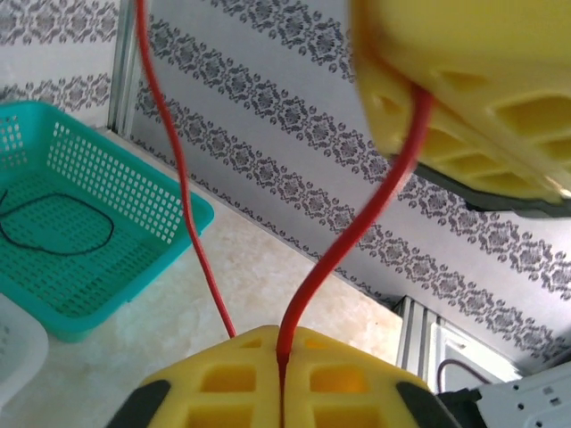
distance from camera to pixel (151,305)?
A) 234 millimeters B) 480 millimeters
B

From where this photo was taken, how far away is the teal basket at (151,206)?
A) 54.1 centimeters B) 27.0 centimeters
A

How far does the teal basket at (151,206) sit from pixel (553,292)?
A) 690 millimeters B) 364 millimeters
A

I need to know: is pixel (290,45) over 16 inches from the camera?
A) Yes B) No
A

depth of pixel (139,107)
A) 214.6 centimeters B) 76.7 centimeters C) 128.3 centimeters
B

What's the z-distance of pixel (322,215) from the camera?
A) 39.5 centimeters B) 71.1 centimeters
B

